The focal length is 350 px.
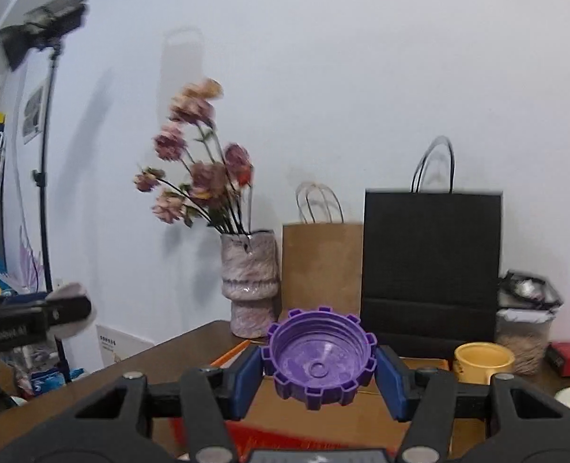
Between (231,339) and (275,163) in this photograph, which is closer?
(231,339)

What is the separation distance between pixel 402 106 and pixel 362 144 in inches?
4.67

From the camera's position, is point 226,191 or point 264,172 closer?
point 226,191

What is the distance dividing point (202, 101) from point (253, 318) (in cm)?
47.1

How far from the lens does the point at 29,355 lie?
144.4cm

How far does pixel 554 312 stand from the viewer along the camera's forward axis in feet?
1.49

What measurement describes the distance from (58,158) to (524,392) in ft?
6.05

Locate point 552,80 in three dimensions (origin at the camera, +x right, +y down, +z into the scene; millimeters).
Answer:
(515, -323, 503)

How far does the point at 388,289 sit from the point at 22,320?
1.863ft

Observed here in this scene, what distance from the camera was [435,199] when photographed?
1.833ft

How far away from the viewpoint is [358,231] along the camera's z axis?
680mm

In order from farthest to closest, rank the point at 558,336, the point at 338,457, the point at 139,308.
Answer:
the point at 139,308
the point at 558,336
the point at 338,457

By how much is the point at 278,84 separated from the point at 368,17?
27.1 centimetres

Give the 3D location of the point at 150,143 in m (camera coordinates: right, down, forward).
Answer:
(-0.438, -0.292, 1.062)

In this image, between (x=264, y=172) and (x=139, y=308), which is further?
(x=139, y=308)

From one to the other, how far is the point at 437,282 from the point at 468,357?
0.468 ft

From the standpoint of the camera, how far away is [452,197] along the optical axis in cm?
54.1

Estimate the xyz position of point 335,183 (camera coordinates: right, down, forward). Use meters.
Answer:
(0.108, -0.105, 0.759)

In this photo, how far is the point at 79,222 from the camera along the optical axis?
1.33 metres

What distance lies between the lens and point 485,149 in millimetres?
594

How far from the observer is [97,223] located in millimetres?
1255

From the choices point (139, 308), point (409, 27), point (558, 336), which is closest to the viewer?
point (558, 336)

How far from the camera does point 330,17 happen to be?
733 mm
